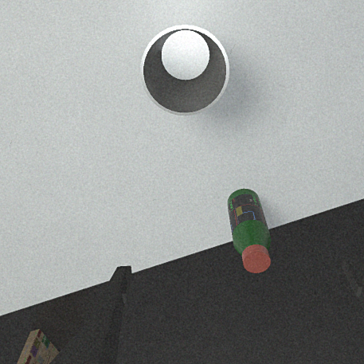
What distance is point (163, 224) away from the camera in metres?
0.580

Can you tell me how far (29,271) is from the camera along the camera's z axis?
625 millimetres

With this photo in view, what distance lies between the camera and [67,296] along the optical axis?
1.679 m

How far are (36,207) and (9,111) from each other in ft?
0.458

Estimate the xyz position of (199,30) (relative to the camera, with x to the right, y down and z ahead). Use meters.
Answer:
(0.016, -0.138, 0.377)

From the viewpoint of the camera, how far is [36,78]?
484 millimetres

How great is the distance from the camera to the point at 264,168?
0.536 meters

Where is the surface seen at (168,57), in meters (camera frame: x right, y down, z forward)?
(-0.015, -0.141, 0.466)

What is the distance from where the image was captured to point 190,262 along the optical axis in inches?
62.42

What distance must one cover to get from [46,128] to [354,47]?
0.377m

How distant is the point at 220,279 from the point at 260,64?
4.165 feet

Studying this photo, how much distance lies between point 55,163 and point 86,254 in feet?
0.499

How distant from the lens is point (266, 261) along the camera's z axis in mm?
448

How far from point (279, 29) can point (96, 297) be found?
1.462m

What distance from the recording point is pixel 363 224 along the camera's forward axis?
1.491 metres

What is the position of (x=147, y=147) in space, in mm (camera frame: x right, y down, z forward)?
(-44, -44, 524)

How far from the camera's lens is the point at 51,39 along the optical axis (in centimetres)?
46.3
